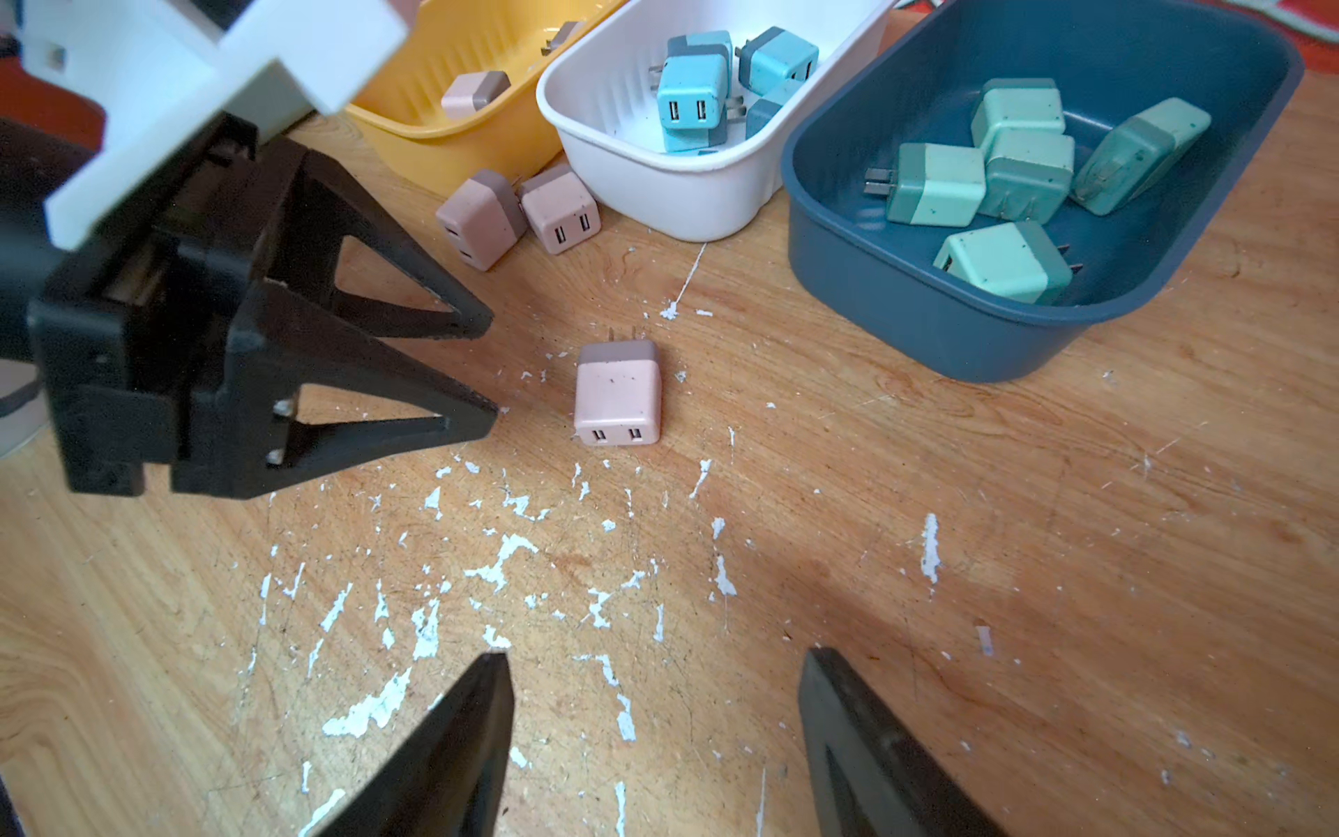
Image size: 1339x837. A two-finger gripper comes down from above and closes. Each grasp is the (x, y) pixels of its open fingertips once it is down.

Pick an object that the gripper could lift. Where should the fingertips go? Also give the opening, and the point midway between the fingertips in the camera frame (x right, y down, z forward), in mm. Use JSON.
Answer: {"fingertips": [[566, 407], [683, 399]], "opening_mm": 63, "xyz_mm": [-16, -2, 248]}

